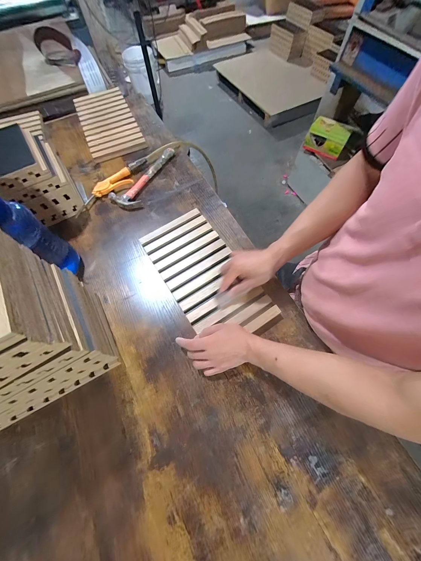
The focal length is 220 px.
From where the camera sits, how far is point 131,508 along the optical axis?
14.77 inches

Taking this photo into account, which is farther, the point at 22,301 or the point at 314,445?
the point at 314,445

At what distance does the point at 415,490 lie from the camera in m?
0.375

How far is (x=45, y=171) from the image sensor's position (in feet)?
1.701

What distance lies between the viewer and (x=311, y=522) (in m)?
0.366

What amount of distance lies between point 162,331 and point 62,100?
177.6 centimetres

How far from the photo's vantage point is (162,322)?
20.30 inches

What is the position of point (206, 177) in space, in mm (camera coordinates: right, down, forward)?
(-11, -322, 682)

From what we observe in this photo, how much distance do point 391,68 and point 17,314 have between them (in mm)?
1716

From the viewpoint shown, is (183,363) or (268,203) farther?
(268,203)

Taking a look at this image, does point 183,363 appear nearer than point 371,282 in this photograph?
No

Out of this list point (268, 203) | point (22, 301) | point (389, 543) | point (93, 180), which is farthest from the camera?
point (268, 203)

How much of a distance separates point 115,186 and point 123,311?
1.316 ft

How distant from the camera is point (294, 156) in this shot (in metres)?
2.174

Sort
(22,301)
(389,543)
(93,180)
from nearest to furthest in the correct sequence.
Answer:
(22,301)
(389,543)
(93,180)

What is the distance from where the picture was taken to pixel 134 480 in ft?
1.291

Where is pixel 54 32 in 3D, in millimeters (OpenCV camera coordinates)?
(-1059, -1684, 1486)

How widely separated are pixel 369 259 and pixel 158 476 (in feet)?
1.635

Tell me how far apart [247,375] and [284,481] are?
181mm

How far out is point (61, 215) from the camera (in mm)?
629

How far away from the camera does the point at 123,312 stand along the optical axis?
527 mm

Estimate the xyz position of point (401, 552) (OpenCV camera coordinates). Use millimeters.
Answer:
(303, 431, 347)

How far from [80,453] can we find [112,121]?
0.992 m
